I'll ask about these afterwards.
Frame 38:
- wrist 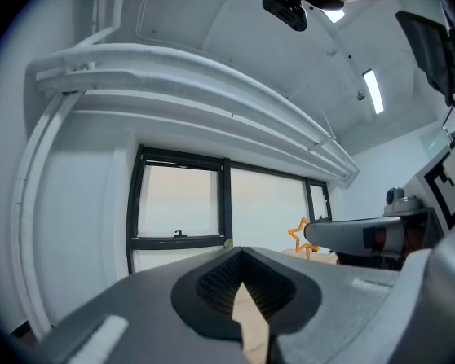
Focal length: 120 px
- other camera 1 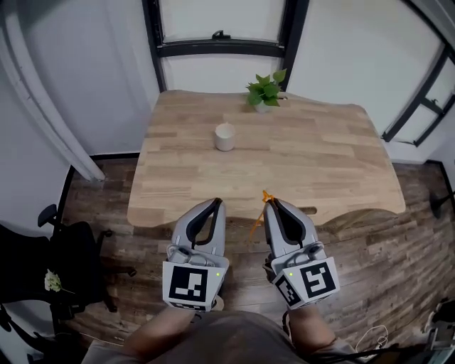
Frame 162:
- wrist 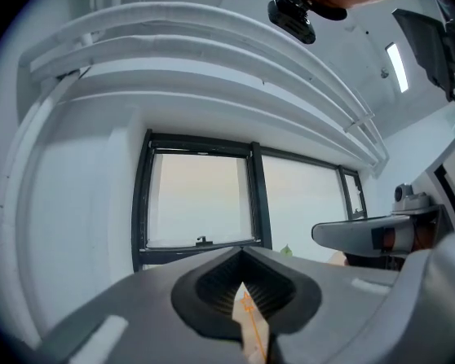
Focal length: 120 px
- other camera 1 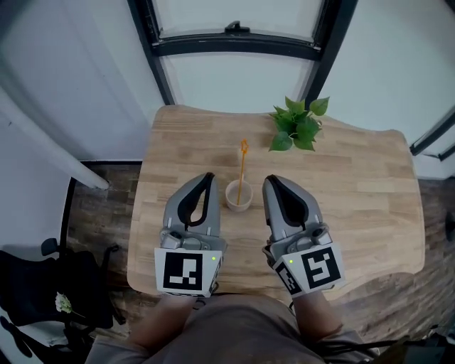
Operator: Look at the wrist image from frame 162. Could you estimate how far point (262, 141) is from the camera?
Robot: 105.2 cm.
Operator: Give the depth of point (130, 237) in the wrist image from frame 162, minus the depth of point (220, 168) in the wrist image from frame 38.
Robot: -73.8 cm.
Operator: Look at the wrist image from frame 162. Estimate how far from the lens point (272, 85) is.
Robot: 70.0 cm.
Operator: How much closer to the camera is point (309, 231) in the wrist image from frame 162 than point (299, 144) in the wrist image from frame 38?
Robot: 40.8 cm.
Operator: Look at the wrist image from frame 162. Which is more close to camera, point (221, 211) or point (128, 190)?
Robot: Point (128, 190).
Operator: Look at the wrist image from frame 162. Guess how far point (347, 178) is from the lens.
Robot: 154.5 cm.
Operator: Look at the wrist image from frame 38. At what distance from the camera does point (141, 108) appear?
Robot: 86.7 cm.
